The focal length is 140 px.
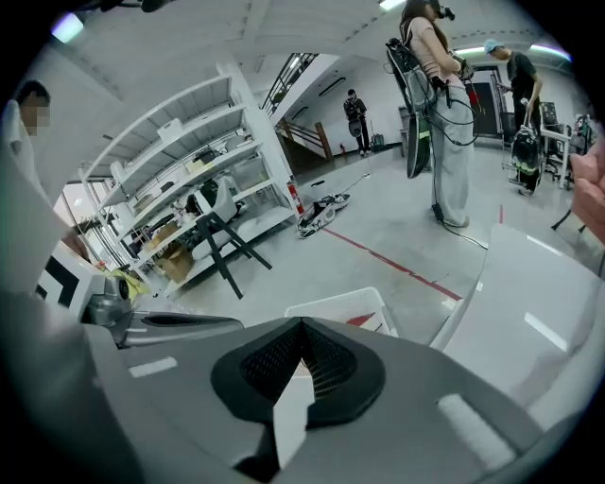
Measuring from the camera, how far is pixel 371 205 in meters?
1.394

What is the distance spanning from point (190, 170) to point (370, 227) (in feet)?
5.673

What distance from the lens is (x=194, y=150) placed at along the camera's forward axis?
1338 mm

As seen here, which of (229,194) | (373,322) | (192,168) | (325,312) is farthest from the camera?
(192,168)

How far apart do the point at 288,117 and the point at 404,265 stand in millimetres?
6418

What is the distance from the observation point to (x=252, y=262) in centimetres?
137.4

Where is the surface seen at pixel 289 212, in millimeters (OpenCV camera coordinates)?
(-144, -393, 1645)

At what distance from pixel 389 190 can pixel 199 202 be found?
2.155 metres

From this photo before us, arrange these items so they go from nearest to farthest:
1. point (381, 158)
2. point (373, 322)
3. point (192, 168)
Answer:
point (373, 322), point (192, 168), point (381, 158)

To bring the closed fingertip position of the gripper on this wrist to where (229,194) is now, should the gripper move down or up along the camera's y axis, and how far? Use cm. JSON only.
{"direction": "up", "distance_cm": 42.5}

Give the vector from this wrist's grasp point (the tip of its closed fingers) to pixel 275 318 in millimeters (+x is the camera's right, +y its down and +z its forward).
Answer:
(-144, 361, 653)

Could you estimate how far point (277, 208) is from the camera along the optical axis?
195.1cm

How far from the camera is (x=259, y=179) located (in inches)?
53.59

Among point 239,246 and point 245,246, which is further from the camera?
point 239,246

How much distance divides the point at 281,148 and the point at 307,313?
12.717 feet

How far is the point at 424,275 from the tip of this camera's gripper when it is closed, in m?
0.809

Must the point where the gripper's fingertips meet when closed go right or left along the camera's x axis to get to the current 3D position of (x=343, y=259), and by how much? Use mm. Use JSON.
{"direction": "right", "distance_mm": 286}

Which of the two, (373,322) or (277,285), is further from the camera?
(277,285)

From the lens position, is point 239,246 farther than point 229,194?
Yes

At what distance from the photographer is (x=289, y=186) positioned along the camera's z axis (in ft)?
5.800

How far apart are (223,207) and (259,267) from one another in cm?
61.7

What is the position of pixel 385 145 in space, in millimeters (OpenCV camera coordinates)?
(2350, -2845, 3208)

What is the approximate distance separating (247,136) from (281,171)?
61.4cm

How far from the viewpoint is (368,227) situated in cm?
111.0

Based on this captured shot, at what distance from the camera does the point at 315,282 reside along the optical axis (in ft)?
2.863

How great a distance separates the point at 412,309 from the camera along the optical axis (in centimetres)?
50.5

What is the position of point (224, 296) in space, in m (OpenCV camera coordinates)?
(-0.659, 0.432, 1.093)
